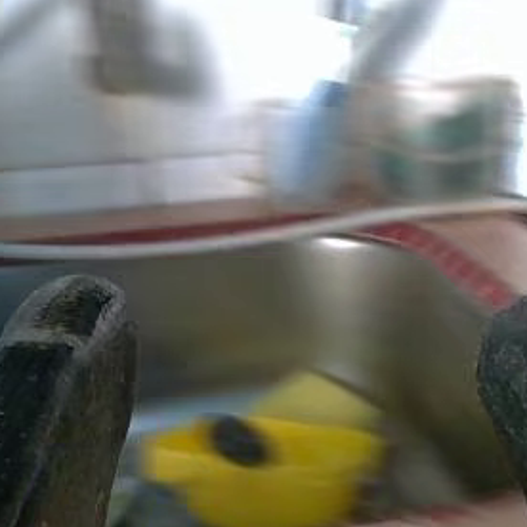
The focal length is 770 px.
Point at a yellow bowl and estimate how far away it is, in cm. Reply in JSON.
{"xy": [296, 493], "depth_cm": 42.0}
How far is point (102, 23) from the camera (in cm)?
56.0
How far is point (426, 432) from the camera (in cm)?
51.6
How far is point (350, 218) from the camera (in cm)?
55.4
